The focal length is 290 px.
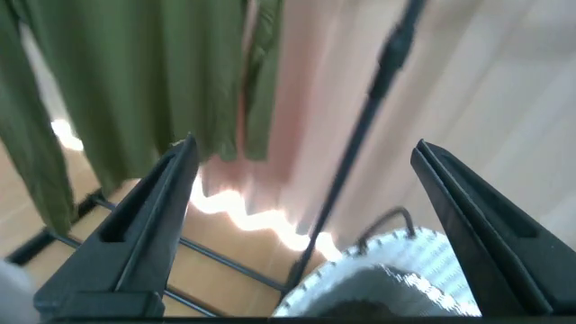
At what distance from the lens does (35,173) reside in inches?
21.19

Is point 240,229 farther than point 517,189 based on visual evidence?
Yes

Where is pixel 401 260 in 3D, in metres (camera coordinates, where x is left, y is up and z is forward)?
(-0.252, -0.212, 0.638)

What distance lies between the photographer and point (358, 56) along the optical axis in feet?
2.11

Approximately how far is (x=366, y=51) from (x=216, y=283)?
2.327 feet

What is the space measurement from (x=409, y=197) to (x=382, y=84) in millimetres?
507

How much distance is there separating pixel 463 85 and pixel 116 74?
2.148 feet

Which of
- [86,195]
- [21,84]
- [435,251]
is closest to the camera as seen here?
[21,84]

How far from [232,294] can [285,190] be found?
33.6cm

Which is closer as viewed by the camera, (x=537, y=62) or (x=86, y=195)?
(x=537, y=62)

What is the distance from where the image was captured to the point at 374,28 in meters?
0.60

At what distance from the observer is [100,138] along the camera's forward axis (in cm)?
53.6

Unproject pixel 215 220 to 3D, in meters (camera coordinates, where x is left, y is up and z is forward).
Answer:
(0.227, -0.188, 0.955)

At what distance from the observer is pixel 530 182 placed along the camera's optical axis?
2.201ft

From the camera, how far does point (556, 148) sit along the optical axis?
2.012 ft

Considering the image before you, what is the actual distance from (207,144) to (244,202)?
34.7cm

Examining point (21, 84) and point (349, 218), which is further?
point (349, 218)

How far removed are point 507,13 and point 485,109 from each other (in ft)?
0.60

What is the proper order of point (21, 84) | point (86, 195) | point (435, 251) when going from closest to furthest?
point (21, 84) → point (435, 251) → point (86, 195)

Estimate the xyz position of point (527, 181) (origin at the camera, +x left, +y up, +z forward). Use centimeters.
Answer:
(-55.7, -4.2, 67.1)

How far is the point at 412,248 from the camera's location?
616mm

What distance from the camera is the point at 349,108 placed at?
0.72 m

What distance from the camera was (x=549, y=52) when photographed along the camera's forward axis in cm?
52.5
